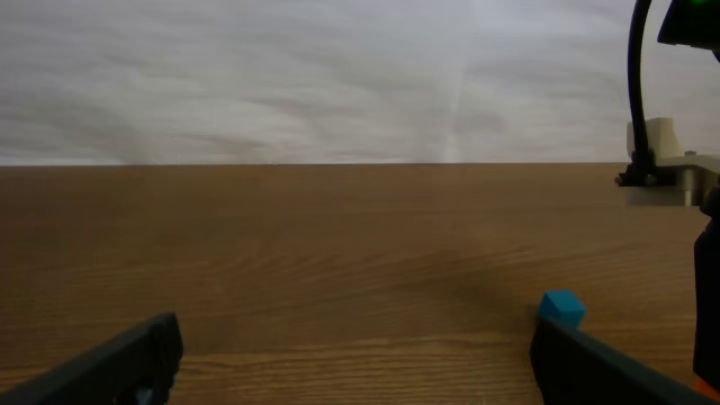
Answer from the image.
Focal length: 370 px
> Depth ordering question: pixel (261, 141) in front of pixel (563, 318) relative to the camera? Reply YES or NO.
NO.
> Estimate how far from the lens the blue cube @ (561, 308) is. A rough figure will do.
The depth is 324 mm.
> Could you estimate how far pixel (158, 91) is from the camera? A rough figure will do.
It's roughly 556 mm from the lens.
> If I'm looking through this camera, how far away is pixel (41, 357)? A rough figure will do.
The camera is 286 mm from pixel (41, 357).
